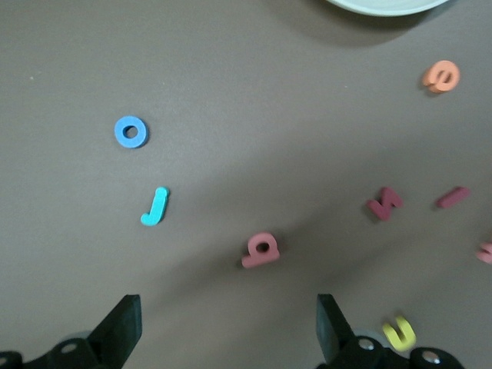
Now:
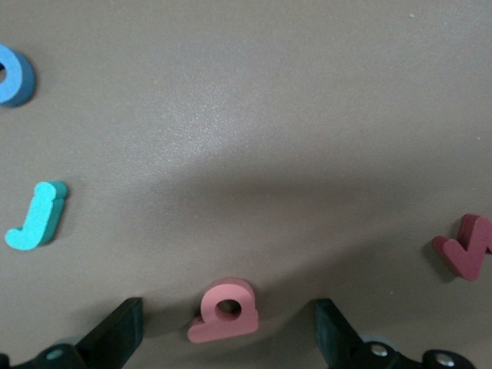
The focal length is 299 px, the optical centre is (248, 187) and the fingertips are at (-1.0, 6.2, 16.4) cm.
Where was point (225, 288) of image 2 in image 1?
[260, 236]
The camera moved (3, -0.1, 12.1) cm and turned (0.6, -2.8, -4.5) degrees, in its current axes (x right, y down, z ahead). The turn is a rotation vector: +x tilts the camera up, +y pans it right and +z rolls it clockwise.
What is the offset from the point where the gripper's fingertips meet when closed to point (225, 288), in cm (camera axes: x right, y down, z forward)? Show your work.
Match in image 1: (260, 236)
Lens distortion: small
Without the rotation = (260, 236) rotated by (-0.6, 2.8, 4.5) degrees = (271, 241)
Shift in y = 241 - 288 = -47 px
Pixels from centre = 241 - 187 = 54 px
Depth = (focal length × move down - pixels from centre × move ahead) / shift = (299 × (-0.1) - 54 × 12.1) / (-47) = (-29.9 - 653.4) / (-47) = -683.3 / (-47) = 14.5 cm
Right of the camera = (x - centre x) × depth / focal length = (225 - 248) × 14.5 / 299 = -1.1 cm
Down from the camera = (y - centre y) × depth / focal length = (288 - 187) × 14.5 / 299 = 4.9 cm
Offset = (right, down, depth) - fingertips = (-1.1, 4.9, 14.5) - (-1.0, 6.2, 16.4) = (-0.1, -1.3, -1.9) cm
Would closing now pinch that exact spot? maybe
